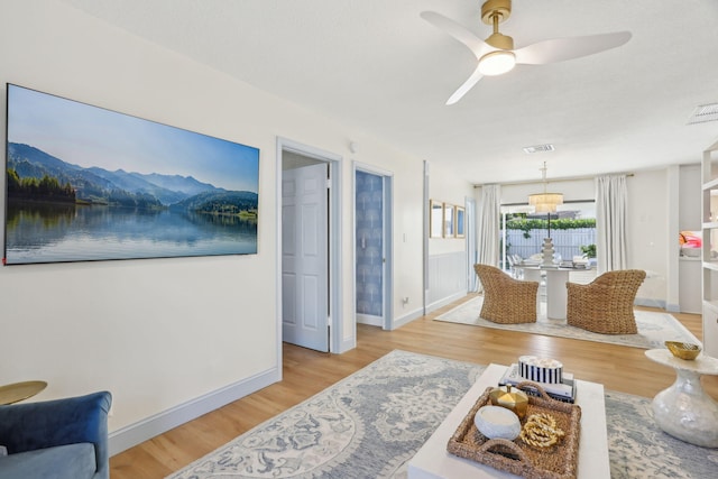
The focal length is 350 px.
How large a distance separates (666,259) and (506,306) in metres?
3.44

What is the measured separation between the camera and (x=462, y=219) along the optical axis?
7391mm

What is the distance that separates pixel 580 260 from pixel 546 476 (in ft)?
17.8

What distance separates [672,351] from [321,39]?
2925 mm

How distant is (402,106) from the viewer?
326cm

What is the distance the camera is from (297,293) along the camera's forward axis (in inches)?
159

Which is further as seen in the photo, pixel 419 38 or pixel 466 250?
pixel 466 250

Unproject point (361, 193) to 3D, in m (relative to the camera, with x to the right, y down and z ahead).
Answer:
(0.04, -0.65, 4.98)

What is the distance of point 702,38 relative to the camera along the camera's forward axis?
2.12 meters

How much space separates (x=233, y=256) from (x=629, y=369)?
3.74 meters

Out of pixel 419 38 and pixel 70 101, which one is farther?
pixel 419 38

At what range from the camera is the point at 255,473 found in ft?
6.04

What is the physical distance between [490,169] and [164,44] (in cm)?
547

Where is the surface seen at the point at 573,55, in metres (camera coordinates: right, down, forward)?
(1.10, -0.94, 1.79)

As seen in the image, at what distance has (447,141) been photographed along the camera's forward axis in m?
4.50

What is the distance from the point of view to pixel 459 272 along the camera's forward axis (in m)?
7.10

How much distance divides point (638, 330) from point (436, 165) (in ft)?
12.1

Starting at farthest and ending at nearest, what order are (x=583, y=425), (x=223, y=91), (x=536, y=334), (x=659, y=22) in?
(x=536, y=334) → (x=223, y=91) → (x=659, y=22) → (x=583, y=425)

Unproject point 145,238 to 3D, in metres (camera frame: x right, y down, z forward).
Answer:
(-1.30, -0.01, 2.13)

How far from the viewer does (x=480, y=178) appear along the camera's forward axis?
287 inches

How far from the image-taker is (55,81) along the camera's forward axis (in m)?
1.80

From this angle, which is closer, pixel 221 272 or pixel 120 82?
pixel 120 82

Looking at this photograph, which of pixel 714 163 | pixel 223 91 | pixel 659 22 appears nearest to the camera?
pixel 659 22
